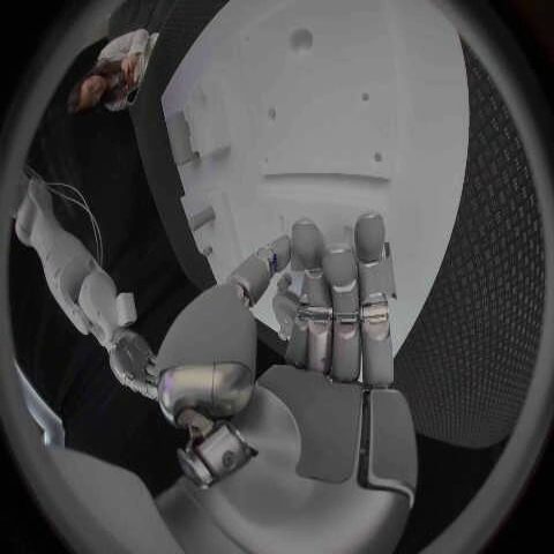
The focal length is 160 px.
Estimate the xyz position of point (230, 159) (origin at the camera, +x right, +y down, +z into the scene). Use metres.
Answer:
(-0.056, -0.106, 0.153)

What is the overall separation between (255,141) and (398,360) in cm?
24.8

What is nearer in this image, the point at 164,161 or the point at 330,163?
the point at 330,163

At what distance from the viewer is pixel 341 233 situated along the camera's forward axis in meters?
0.12

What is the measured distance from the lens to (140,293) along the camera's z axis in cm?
104.8

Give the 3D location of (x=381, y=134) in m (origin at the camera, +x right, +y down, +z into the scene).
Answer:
(0.062, -0.069, 0.068)

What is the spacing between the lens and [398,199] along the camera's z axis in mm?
85

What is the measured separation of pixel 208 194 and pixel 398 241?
0.718 feet

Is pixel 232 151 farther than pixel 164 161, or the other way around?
pixel 164 161

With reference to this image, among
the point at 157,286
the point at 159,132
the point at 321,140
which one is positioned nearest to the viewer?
the point at 321,140

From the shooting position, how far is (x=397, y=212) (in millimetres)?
90

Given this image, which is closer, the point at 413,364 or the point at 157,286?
the point at 413,364

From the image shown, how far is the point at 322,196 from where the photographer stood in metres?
0.11

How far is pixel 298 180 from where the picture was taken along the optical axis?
12.6 cm

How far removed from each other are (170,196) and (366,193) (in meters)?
0.43

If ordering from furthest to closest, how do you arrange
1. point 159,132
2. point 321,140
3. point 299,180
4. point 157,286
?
point 157,286 → point 159,132 → point 299,180 → point 321,140

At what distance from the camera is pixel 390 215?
9.4cm

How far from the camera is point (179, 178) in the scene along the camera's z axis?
0.821 feet

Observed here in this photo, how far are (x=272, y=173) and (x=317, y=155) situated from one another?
44mm

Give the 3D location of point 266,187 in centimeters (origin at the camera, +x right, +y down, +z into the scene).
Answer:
(-1.4, -7.2, 14.7)

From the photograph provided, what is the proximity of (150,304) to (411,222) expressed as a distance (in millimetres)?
1715

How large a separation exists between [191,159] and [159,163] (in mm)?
227

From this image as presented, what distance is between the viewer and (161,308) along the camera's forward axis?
3.929 ft
